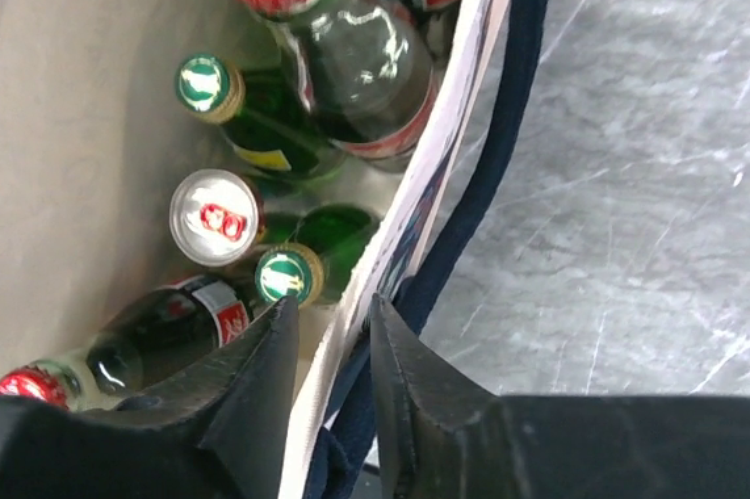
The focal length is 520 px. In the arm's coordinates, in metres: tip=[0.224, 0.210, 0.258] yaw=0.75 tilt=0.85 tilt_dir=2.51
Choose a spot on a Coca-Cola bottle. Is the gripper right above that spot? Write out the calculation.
Coca-Cola bottle: pixel (356, 63)
Where the gripper would land: (415, 254)
Offset right in the image: about 0.001 m
Offset up in the image: about 0.078 m
Image right, in the arm's axes = (cos(yaw), sin(yaw)) = (cos(0.75), sin(0.75)) = (0.732, 0.682)
Image up, in the arm's axes = (-sin(yaw), cos(yaw)) = (-0.682, 0.732)
Move = offset right * image right + offset up * image up = 0.001 * (0.732, 0.682) + 0.078 * (-0.682, 0.732) = (-0.052, 0.058) m
Target = tip + move = (0.224, 0.210) + (-0.052, 0.058) = (0.172, 0.268) m
Distance to move = sqrt((-0.052)^2 + 0.058^2) = 0.078 m
Lined up (within 0.02 m)? 0.078 >= 0.02, so no
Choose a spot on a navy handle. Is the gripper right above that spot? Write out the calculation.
Navy handle: pixel (342, 448)
Where the gripper would land: (415, 254)
Offset right in the image: about 0.002 m
Offset up in the image: about -0.042 m
Image right, in the arm's axes = (cos(yaw), sin(yaw)) = (cos(0.75), sin(0.75)) = (0.732, 0.682)
Image up, in the arm's axes = (-sin(yaw), cos(yaw)) = (-0.682, 0.732)
Move = offset right * image right + offset up * image up = 0.002 * (0.732, 0.682) + (-0.042) * (-0.682, 0.732) = (0.030, -0.029) m
Target = tip + move = (0.224, 0.210) + (0.030, -0.029) = (0.254, 0.181) m
Distance to move = sqrt(0.030^2 + (-0.029)^2) = 0.042 m
Lined up (within 0.02 m)? 0.042 >= 0.02, so no
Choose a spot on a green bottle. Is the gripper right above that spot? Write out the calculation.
Green bottle: pixel (265, 124)
Where the gripper would land: (415, 254)
Offset right in the image: about -0.066 m
Offset up in the image: about 0.076 m
Image right, in the arm's axes = (cos(yaw), sin(yaw)) = (cos(0.75), sin(0.75)) = (0.732, 0.682)
Image up, in the arm's axes = (-sin(yaw), cos(yaw)) = (-0.682, 0.732)
Move = offset right * image right + offset up * image up = -0.066 * (0.732, 0.682) + 0.076 * (-0.682, 0.732) = (-0.100, 0.011) m
Target = tip + move = (0.224, 0.210) + (-0.100, 0.011) = (0.124, 0.221) m
Distance to move = sqrt((-0.100)^2 + 0.011^2) = 0.101 m
Lined up (within 0.02 m)? 0.101 >= 0.02, so no
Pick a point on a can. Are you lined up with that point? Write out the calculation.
Can: pixel (227, 216)
Where the gripper would land: (415, 254)
Offset right in the image: about -0.087 m
Offset up in the image: about 0.029 m
Image right, in the arm's axes = (cos(yaw), sin(yaw)) = (cos(0.75), sin(0.75)) = (0.732, 0.682)
Image up, in the arm's axes = (-sin(yaw), cos(yaw)) = (-0.682, 0.732)
Move = offset right * image right + offset up * image up = -0.087 * (0.732, 0.682) + 0.029 * (-0.682, 0.732) = (-0.083, -0.038) m
Target = tip + move = (0.224, 0.210) + (-0.083, -0.038) = (0.141, 0.172) m
Distance to move = sqrt((-0.083)^2 + (-0.038)^2) = 0.091 m
Lined up (within 0.02 m)? 0.091 >= 0.02, so no
